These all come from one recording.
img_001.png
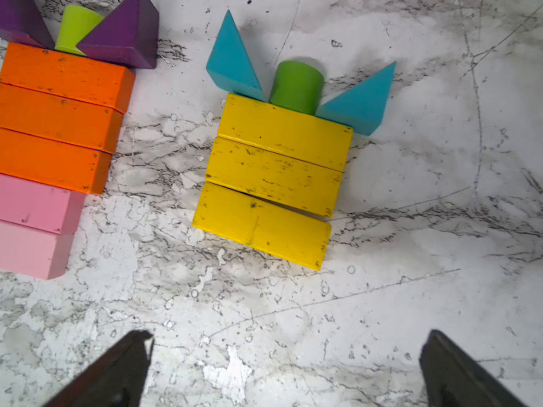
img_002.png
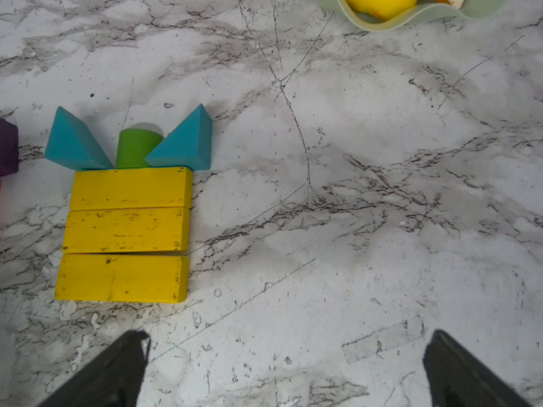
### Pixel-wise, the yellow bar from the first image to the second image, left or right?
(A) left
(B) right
A

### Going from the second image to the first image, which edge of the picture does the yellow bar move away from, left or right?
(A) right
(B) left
B

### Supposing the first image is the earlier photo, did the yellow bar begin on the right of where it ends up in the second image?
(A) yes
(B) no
A

